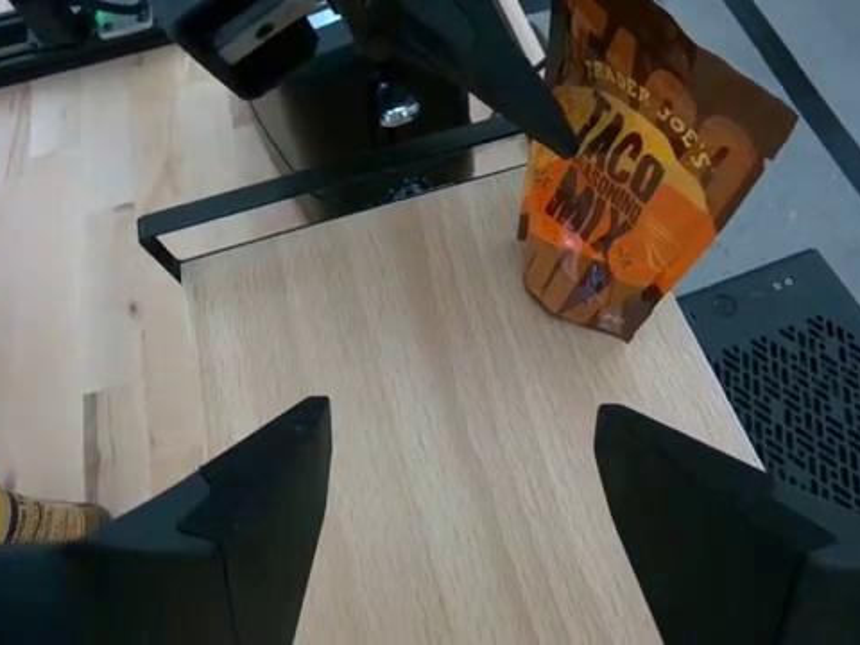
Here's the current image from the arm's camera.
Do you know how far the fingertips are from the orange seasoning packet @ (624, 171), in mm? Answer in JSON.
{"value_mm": 105}

